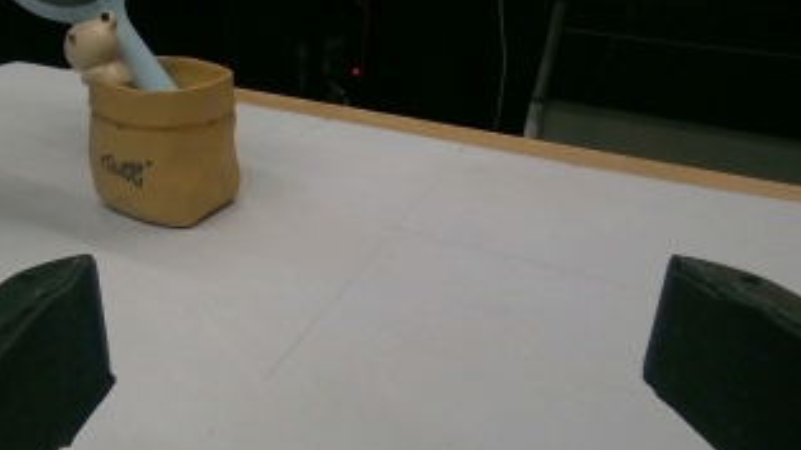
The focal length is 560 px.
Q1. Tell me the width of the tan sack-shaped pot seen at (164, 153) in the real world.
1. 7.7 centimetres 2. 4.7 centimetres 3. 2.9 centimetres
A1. 1.

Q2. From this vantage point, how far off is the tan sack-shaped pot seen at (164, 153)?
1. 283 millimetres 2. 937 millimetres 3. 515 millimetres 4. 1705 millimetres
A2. 1.

